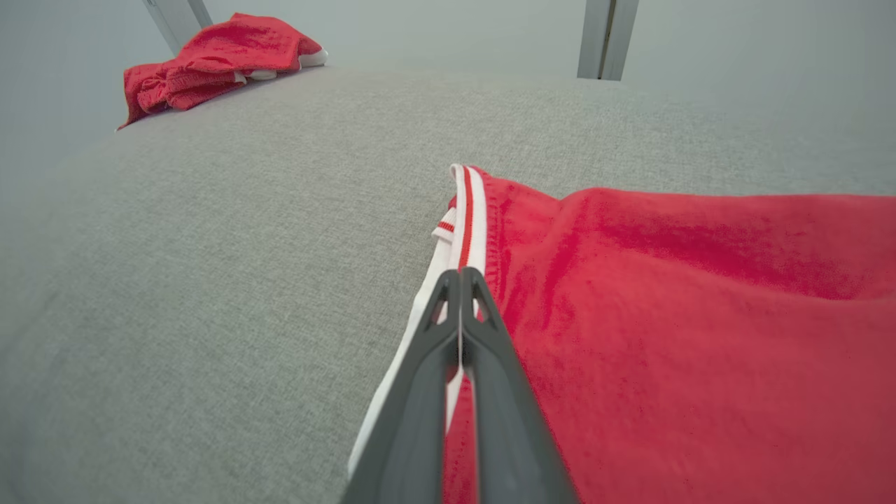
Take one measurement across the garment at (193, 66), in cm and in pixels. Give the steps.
True span ≈ 22.4 cm
Endpoints: (124, 90), (299, 32)
Span in pixels = √((299 - 124)² + (90 - 32)²) = 184 px
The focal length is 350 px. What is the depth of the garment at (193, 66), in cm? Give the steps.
Depth = focal length · true span / span in pixels = 350 · 22.4 / 184 = 42.6 cm
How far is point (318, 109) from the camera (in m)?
0.333
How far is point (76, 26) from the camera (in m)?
0.720
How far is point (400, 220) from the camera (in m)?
0.204
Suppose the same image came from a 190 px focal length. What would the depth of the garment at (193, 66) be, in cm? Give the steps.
Depth = focal length · true span / span in pixels = 190 · 22.4 / 184 = 23.1 cm
